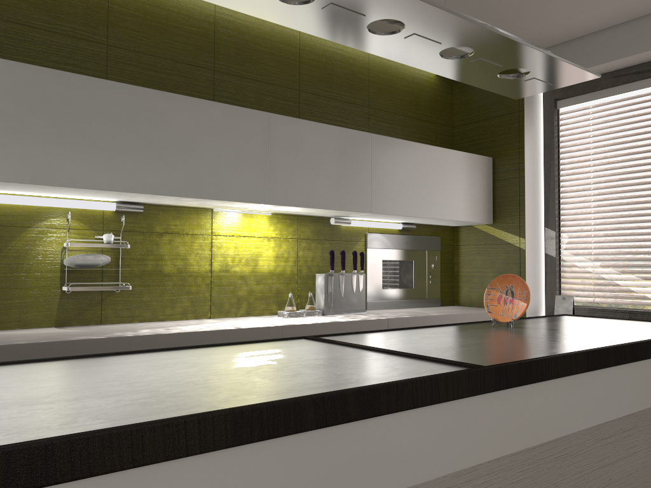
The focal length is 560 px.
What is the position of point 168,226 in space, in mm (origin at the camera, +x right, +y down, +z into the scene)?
(-742, -82, 2659)

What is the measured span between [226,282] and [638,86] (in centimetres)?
250

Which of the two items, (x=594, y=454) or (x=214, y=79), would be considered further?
(x=214, y=79)

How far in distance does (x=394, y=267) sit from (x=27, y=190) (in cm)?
212

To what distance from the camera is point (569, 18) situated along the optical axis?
9.79ft

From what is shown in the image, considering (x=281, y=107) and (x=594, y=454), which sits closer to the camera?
(x=594, y=454)

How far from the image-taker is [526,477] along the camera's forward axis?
5.29 feet

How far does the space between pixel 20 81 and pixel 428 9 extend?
4.80ft

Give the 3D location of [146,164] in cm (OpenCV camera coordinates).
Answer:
(-72, -32, 226)

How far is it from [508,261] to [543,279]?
0.86 feet

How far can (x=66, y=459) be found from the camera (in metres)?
0.68

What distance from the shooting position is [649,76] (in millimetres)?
3085

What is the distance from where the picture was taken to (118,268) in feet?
8.25

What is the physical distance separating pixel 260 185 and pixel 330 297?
789 millimetres

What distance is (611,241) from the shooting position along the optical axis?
3246 millimetres

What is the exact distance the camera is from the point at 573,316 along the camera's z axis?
2508 mm

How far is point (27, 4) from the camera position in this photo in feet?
7.61

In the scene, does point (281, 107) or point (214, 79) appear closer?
point (214, 79)

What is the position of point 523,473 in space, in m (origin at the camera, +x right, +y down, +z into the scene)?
(0.56, 0.65, 1.60)

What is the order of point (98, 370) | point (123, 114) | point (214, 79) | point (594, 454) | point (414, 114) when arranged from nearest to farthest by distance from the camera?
1. point (98, 370)
2. point (594, 454)
3. point (123, 114)
4. point (214, 79)
5. point (414, 114)

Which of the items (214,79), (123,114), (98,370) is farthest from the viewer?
(214,79)

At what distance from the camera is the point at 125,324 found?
2.49 meters

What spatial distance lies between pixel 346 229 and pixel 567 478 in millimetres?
1888
